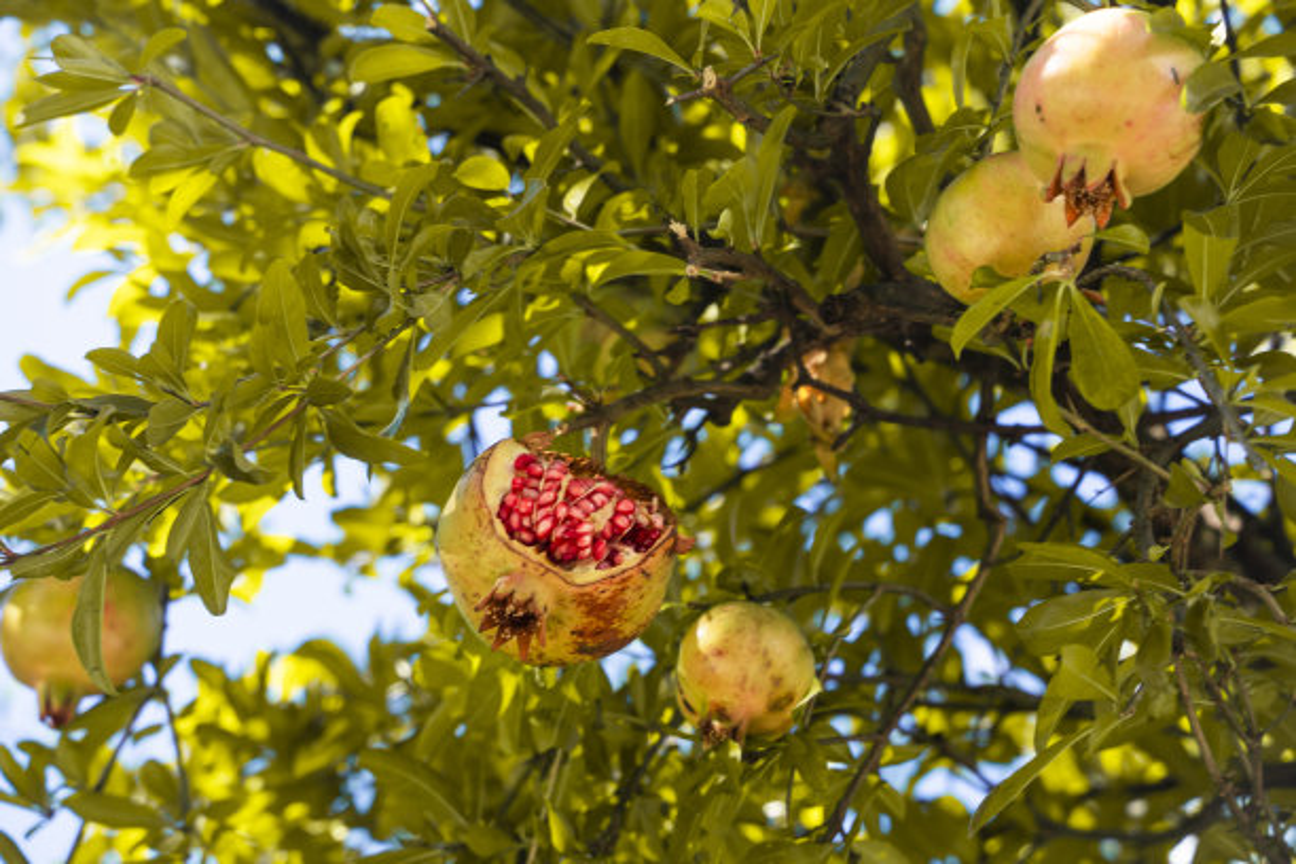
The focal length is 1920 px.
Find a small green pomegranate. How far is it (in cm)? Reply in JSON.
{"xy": [1002, 227], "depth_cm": 74.2}
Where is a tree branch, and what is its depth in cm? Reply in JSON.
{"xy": [947, 636], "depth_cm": 88.8}
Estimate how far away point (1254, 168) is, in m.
0.775
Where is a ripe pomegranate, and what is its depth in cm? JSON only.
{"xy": [555, 553], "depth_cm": 76.4}
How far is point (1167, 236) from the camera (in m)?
1.031
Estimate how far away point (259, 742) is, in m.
1.254
